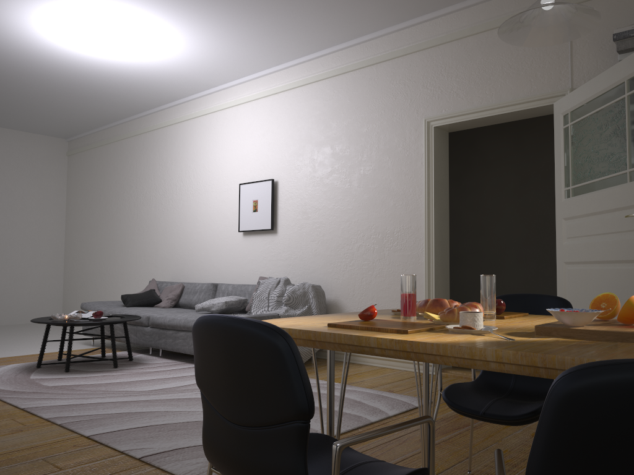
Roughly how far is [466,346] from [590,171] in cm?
297

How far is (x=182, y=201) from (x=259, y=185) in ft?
5.31

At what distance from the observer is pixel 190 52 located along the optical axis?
5.83 m

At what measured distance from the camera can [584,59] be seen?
4.07 m

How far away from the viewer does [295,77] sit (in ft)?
19.9

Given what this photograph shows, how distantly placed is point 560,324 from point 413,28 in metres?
4.29

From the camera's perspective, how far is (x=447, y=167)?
16.5 feet

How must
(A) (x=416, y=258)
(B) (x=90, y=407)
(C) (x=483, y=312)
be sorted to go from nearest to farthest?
(C) (x=483, y=312)
(B) (x=90, y=407)
(A) (x=416, y=258)

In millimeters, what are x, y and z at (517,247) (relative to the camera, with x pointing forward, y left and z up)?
(7800, -2536, -128)

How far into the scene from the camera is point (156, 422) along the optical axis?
3.19 meters

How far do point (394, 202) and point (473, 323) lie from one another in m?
3.80

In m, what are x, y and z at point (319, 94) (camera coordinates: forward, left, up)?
(5.82, 0.21, 1.53)

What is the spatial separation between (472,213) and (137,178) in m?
5.04

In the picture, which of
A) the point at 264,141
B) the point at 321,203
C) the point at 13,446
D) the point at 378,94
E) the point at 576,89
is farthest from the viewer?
the point at 264,141

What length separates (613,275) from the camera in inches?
133

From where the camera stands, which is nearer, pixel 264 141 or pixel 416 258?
pixel 416 258

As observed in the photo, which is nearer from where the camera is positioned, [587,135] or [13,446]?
[13,446]

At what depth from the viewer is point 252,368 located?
1.06m

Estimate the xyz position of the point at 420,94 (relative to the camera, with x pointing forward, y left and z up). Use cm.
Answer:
(499, -74, 130)

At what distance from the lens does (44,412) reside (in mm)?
3384

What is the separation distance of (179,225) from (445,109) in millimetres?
4115

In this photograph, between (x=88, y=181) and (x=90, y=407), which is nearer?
(x=90, y=407)

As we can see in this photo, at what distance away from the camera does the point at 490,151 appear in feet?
26.7
